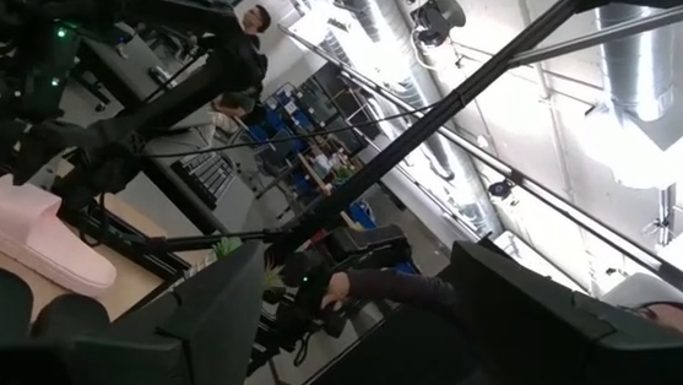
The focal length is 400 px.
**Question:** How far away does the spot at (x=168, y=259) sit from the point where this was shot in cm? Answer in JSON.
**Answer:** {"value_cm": 75}

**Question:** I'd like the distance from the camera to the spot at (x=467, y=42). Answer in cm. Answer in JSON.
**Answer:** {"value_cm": 386}

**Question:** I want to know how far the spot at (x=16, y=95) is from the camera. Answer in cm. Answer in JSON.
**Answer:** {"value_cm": 43}

